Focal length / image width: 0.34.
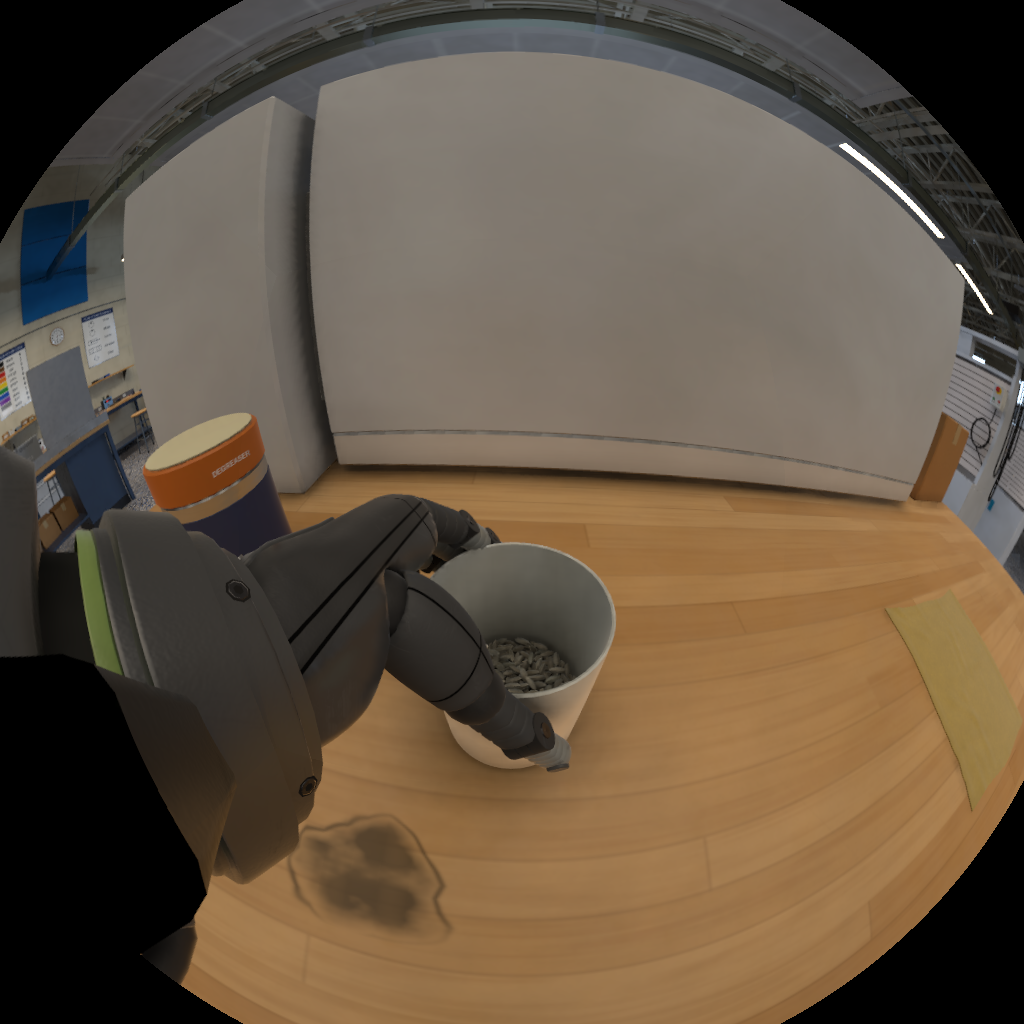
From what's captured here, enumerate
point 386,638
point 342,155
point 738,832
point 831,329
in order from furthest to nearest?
point 831,329 > point 342,155 > point 738,832 > point 386,638

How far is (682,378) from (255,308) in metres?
0.50

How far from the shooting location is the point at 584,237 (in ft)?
0.91

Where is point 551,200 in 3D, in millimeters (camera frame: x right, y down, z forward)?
(41, -319, 255)

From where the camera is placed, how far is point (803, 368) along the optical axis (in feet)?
1.07

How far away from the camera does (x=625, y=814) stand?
13.7cm

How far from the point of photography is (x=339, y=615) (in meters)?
0.06

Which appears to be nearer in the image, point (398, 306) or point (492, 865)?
point (492, 865)

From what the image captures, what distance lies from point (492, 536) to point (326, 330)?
1.162ft

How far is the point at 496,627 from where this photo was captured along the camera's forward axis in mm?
202

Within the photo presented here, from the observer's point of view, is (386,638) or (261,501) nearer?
(386,638)

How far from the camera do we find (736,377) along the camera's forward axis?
35.0 centimetres

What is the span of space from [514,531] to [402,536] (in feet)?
0.87

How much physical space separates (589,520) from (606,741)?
0.24 metres

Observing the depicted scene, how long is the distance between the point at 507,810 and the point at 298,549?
0.601ft

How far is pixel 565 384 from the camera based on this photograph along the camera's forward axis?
375 mm

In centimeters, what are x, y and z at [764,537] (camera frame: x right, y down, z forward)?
(30.9, 3.1, 34.9)

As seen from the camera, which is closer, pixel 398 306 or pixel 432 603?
pixel 432 603

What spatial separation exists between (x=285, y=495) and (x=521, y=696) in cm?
43.9

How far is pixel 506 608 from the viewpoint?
0.19m

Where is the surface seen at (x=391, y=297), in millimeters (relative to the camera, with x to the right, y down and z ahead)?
(-133, -237, 319)

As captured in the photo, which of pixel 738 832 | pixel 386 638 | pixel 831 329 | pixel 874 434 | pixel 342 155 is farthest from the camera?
pixel 874 434

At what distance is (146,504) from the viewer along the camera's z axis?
2013 mm
